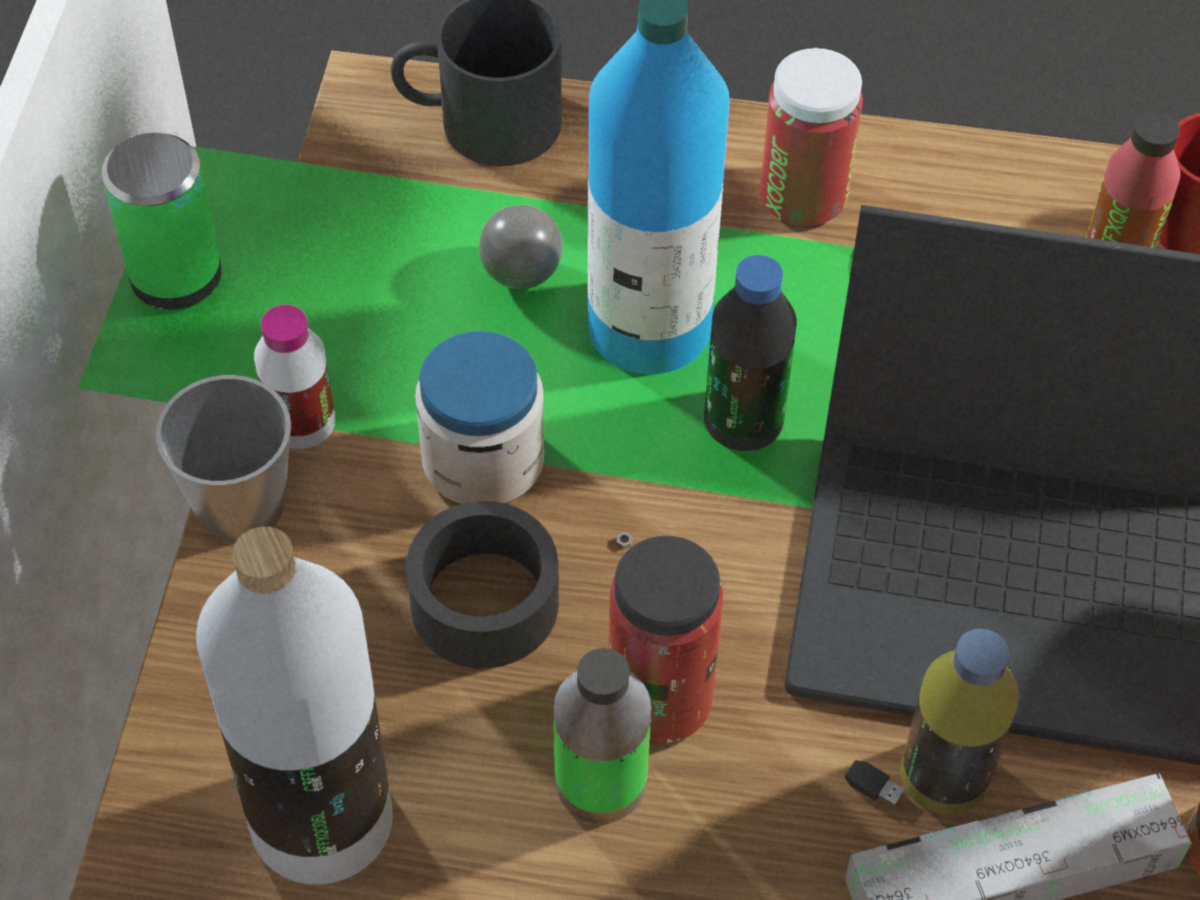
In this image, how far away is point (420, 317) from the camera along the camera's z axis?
5.230 ft

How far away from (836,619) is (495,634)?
22.3 centimetres

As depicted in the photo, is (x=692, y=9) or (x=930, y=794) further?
(x=692, y=9)

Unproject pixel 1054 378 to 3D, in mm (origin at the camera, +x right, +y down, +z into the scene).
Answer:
(298, -47, 1462)

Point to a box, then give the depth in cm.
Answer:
(1033, 850), 132.5 cm

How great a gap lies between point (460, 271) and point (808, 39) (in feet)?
4.091

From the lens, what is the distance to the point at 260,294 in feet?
5.265

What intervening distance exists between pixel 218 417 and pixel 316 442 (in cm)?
7.9

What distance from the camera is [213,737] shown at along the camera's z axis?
4.609 feet

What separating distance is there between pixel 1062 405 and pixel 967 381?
0.065 metres

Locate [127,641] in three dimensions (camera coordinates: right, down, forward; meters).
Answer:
(-0.397, 0.161, 1.873)

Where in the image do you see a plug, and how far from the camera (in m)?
(873, 782), 1.382 m

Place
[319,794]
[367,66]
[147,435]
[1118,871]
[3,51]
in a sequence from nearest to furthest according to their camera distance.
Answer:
[319,794] → [1118,871] → [367,66] → [147,435] → [3,51]

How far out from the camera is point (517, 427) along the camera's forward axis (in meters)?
1.443

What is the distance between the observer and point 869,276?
143.7cm

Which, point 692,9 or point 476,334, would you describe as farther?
point 692,9

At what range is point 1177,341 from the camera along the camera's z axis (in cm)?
142.7

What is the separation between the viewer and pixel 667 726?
1380 millimetres

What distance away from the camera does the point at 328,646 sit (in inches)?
45.58
